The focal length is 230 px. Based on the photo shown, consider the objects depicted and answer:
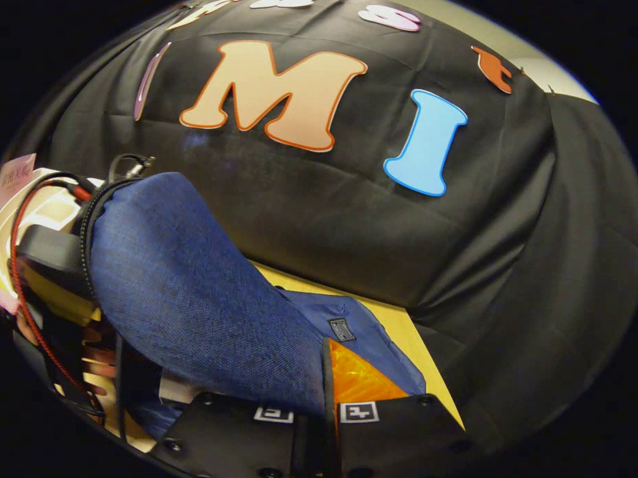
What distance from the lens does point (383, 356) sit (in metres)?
0.255

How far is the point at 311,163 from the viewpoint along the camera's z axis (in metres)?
0.477

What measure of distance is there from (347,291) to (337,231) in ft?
0.656

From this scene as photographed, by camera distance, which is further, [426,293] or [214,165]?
[426,293]

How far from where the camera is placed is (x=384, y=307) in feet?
1.972

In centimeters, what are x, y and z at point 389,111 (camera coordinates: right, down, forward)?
(16.8, -35.3, 43.3)

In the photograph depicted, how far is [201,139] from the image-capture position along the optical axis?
44.7 cm

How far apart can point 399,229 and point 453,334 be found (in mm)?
563

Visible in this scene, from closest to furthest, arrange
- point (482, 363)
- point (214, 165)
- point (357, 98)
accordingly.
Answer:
point (357, 98) → point (214, 165) → point (482, 363)

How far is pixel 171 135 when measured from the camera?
1.423ft

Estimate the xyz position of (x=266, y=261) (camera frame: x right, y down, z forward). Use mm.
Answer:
(-139, 67, 568)

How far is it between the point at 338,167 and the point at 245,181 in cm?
22.1

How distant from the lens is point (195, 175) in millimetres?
483

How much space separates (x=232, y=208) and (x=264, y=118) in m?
0.261

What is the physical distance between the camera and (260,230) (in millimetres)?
535

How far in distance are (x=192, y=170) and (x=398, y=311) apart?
2.409 feet

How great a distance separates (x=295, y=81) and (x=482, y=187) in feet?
1.917

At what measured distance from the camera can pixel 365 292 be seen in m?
0.595

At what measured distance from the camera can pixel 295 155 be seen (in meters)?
0.470

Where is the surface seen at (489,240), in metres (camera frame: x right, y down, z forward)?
(0.527, -0.001, 0.539)

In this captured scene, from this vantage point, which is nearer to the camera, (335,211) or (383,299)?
(335,211)

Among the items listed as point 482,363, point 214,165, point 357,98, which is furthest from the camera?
point 482,363

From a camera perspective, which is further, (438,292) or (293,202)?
(438,292)
